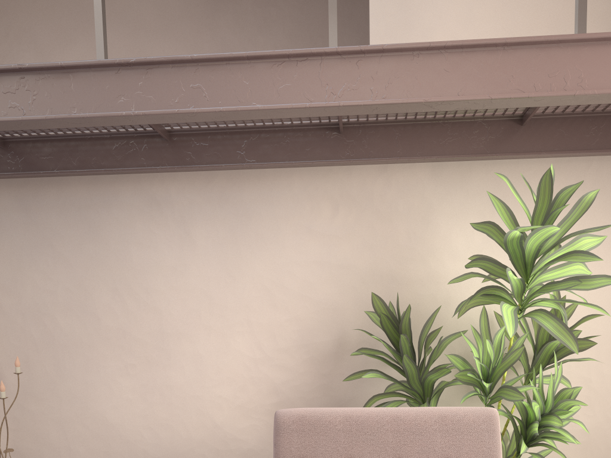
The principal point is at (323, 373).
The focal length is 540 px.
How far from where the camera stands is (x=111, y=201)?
2.78 meters

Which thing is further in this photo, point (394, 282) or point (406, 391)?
point (394, 282)

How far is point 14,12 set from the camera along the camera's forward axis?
4.51 m

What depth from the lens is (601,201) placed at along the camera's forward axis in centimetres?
261

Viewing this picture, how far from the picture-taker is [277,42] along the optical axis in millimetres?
4393

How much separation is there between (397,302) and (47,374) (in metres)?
1.89

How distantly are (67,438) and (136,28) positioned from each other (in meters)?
3.55

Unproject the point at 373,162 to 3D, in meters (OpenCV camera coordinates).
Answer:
(0.24, -1.03, 2.64)

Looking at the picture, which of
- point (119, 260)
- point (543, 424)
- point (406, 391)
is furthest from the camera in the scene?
point (119, 260)

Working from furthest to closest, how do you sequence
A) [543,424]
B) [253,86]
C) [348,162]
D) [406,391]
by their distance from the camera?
[348,162]
[406,391]
[543,424]
[253,86]

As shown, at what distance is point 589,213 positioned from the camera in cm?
262

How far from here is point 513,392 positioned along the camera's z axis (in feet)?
6.49

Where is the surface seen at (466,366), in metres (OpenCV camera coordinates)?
(0.56, -0.03, 2.11)

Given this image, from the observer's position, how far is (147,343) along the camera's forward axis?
283 cm

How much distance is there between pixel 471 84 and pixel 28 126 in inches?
66.0

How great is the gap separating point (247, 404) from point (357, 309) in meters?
0.75

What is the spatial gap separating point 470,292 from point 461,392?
0.50m

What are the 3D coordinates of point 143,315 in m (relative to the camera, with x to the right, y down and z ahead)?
(-0.94, -0.30, 2.82)

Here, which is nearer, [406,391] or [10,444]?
[406,391]

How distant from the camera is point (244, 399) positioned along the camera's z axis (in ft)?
9.27

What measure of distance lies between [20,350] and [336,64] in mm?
2151

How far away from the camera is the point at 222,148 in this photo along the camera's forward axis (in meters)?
2.70
